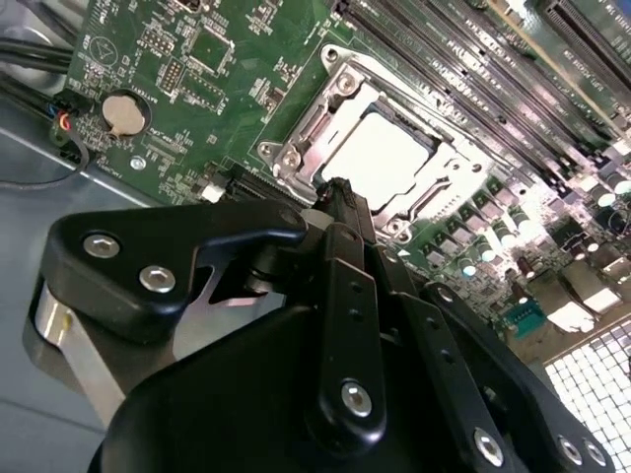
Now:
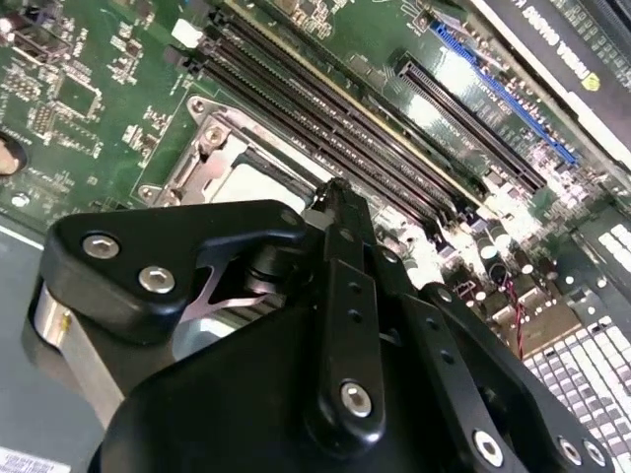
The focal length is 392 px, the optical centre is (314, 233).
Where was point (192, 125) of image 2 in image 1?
[322, 76]
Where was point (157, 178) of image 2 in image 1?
[277, 134]
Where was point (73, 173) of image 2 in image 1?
[193, 132]
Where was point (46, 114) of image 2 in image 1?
[177, 70]
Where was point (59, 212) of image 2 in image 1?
[173, 175]
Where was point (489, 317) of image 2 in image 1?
[599, 270]
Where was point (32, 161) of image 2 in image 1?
[154, 120]
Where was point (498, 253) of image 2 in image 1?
[613, 202]
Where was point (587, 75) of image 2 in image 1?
out of view
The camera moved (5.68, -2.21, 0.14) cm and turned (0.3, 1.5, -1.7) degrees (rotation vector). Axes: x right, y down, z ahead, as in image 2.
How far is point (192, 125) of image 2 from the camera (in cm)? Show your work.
Same point in image 1: (322, 76)
Lens distortion: small
Corrected for the turn = (322, 76) rotated by (-0.3, -1.5, 1.7) degrees = (316, 79)
Shift in x = 316 - 192 = 124 px
Pixels from centre = 316 - 314 = 2 px
Depth = (focal length × move right - pixels from centre × move ahead) / shift = (392 × 5.68 - 2 × 0.14) / 124 = (2226.56 - 0.28) / 124 = 2226.28 / 124 = 18.0 cm
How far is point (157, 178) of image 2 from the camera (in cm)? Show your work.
Same point in image 1: (277, 134)
Lens distortion: small
Corrected for the turn = (277, 134) rotated by (-0.3, -1.5, 1.7) degrees = (270, 135)
Shift in x = 270 - 157 = 113 px
Pixels from centre = 270 - 314 = -44 px
Depth = (focal length × move right - pixels from centre × move ahead) / shift = (392 × 5.68 - (-44) × 0.14) / 113 = (2226.56 - (-6.16)) / 113 = 2232.72 / 113 = 19.8 cm
